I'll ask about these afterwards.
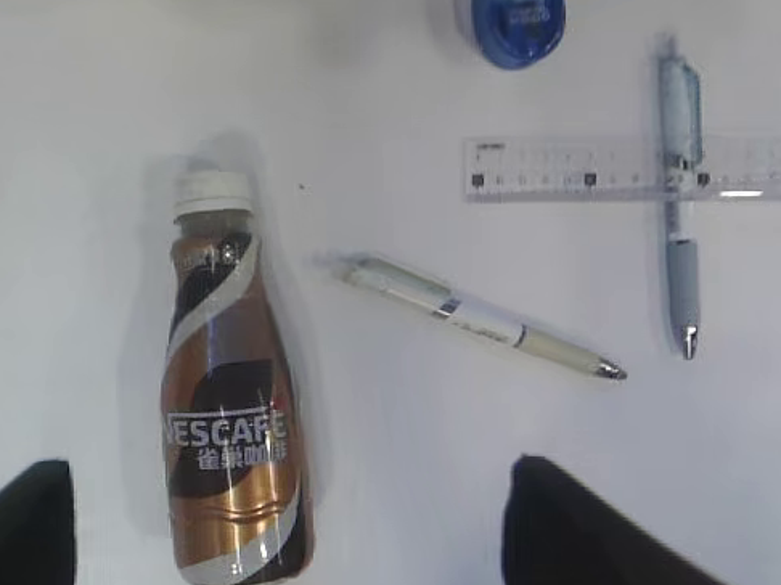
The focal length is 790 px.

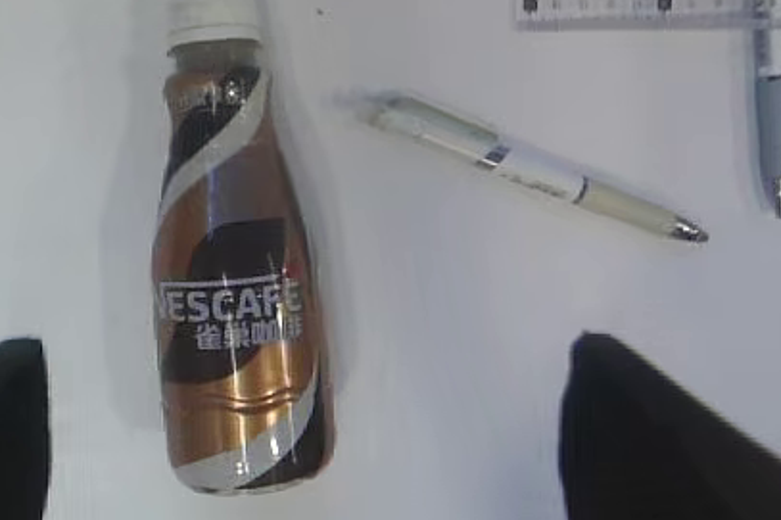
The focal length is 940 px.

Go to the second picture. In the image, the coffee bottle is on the left.
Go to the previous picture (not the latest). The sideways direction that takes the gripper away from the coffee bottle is right.
